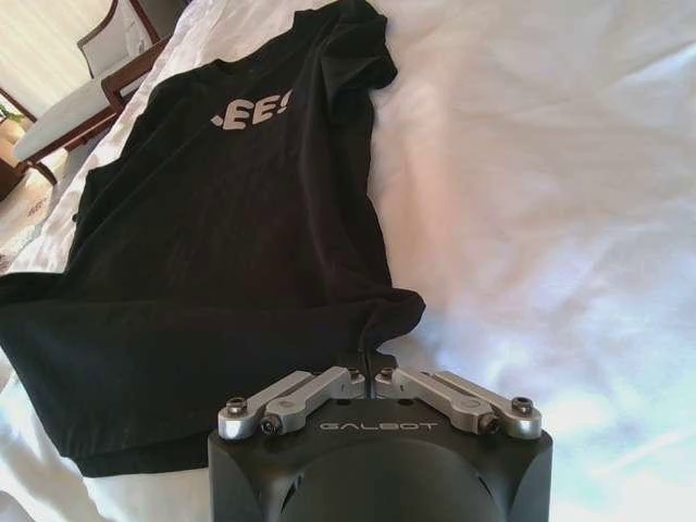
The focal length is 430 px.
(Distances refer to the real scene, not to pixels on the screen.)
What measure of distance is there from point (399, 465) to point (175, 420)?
22.5 centimetres

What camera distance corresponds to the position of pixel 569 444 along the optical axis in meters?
0.197

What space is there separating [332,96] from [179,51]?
839mm

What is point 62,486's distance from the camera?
1.055ft

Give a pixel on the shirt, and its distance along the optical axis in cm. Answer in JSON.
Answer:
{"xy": [218, 240], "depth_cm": 37.8}

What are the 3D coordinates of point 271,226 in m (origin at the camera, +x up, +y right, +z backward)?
(0.031, -0.059, -0.358)

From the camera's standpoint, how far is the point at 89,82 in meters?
3.463

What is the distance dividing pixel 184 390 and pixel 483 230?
222mm

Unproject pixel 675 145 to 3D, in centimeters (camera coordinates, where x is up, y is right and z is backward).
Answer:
(7.1, 20.0, -25.3)

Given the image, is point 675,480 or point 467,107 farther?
point 467,107

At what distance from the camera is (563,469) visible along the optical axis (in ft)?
0.635

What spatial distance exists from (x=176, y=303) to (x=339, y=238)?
0.151 metres

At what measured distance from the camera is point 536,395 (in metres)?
0.211

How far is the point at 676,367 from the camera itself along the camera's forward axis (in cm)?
19.4

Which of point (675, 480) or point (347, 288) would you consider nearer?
point (675, 480)

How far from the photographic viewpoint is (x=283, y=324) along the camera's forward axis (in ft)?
0.874

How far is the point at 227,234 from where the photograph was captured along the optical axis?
37.9cm

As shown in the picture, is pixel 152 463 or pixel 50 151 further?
pixel 50 151
